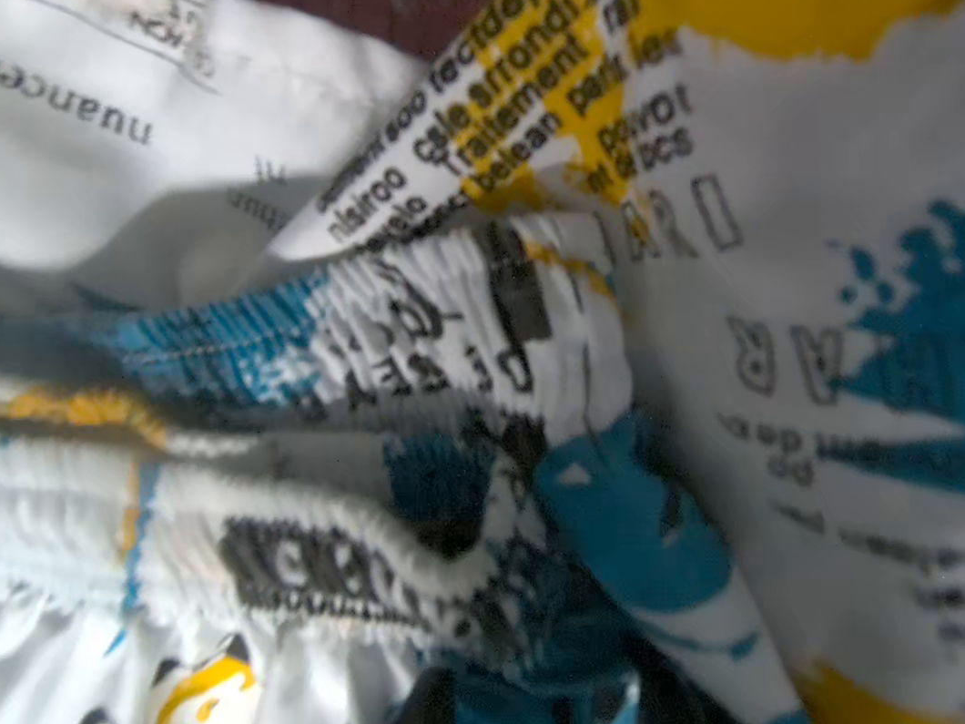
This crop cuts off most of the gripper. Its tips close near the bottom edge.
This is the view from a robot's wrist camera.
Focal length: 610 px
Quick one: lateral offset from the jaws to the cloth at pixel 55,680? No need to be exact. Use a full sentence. Taken left-right from the claw, the cloth at pixel 55,680 is located 82 millimetres left.
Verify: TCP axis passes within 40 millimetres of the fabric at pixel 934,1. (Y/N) N
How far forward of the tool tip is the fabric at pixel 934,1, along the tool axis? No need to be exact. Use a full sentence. To be level with the fabric at pixel 934,1, the gripper must still advance 7 millimetres.
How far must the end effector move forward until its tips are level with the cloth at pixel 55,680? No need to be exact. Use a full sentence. The forward distance from the fingertips along the gripper's axis to the cloth at pixel 55,680 is 9 millimetres.
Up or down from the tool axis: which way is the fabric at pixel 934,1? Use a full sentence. For pointing at the fabric at pixel 934,1, the required vertical shift in the end effector's frame is up.
